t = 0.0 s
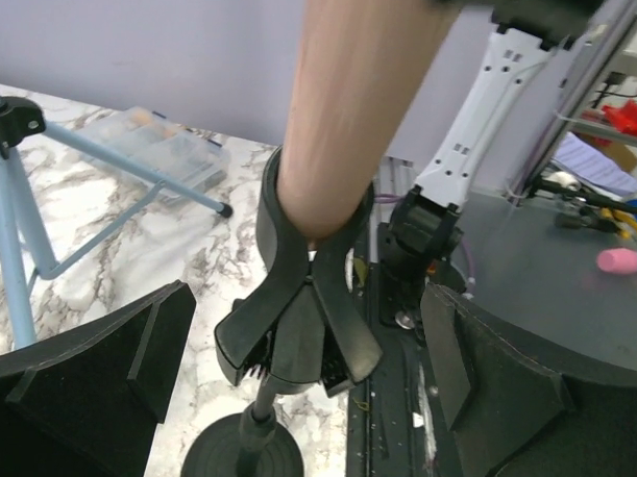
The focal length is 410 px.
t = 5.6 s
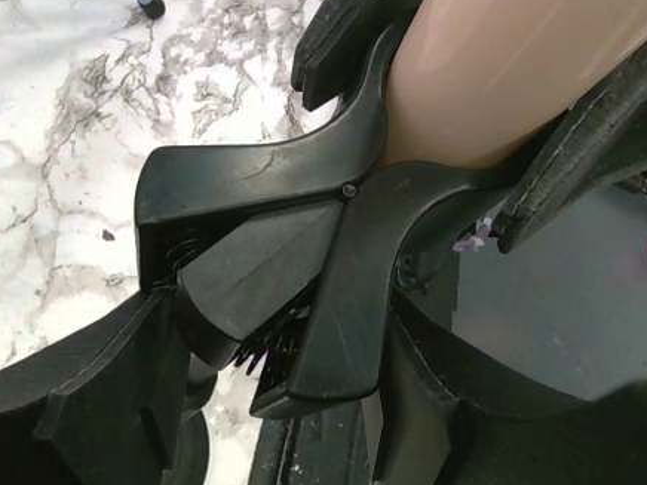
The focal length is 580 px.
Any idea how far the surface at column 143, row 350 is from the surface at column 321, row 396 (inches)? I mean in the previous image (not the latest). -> about 14.3 inches
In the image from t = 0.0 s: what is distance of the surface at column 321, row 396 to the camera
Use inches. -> about 17.4 inches
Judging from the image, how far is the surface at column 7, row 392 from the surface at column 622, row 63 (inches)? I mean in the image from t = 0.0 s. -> about 34.9 inches
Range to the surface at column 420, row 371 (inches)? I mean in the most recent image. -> about 3.4 inches
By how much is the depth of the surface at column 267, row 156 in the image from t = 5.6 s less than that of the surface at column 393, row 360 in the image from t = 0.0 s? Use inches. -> 14.9 inches
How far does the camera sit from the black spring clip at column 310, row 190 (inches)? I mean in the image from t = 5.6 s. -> about 4.4 inches
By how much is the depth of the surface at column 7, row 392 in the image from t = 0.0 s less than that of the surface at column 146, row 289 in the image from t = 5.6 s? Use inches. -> 2.3 inches
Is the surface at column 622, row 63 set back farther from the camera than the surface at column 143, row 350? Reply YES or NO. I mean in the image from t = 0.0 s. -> YES
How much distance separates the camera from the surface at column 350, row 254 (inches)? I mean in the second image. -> about 4.3 inches
